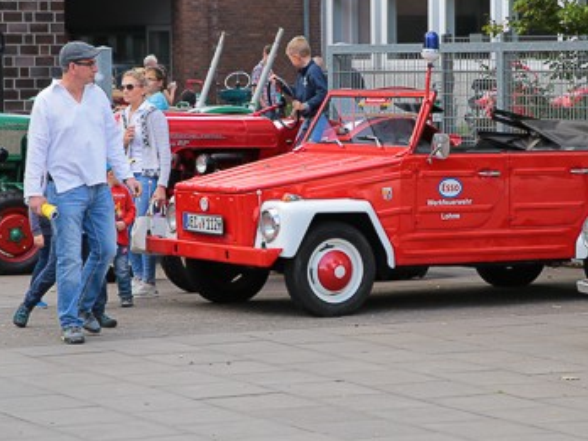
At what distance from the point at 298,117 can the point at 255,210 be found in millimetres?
3611

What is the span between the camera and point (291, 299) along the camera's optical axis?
44.9 ft

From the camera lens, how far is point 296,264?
13.1 m

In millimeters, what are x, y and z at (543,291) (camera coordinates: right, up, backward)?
(1960, -559, -14998)

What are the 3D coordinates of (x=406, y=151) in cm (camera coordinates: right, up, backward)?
(80, 49, -1363)

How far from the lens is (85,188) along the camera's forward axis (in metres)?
12.0

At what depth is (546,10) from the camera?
706 inches

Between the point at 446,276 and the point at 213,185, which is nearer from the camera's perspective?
the point at 213,185

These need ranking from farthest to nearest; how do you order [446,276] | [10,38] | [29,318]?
1. [10,38]
2. [446,276]
3. [29,318]

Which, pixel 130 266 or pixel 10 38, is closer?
pixel 130 266

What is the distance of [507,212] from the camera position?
13847 mm

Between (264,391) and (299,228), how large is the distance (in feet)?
9.94

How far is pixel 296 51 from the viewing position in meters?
17.1

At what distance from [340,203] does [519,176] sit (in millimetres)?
1499

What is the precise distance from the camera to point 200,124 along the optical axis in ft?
53.9

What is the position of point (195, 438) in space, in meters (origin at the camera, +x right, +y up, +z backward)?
(-0.45, -1.00, -8.78)

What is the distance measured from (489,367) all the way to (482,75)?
22.3 feet

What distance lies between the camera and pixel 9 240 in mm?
16319

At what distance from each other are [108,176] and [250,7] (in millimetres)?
24773

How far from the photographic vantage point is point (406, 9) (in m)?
36.4

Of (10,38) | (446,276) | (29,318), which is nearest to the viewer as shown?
(29,318)

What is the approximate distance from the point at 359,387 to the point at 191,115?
703 cm

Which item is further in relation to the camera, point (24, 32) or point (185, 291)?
point (24, 32)
